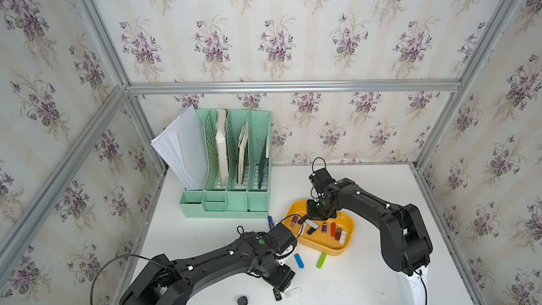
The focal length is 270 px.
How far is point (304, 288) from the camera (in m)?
0.875
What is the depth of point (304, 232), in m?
0.999
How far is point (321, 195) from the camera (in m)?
0.785
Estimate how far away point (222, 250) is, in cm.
55.6
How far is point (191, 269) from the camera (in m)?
0.473
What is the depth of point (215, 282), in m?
0.524
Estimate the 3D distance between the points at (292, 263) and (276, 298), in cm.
13.3
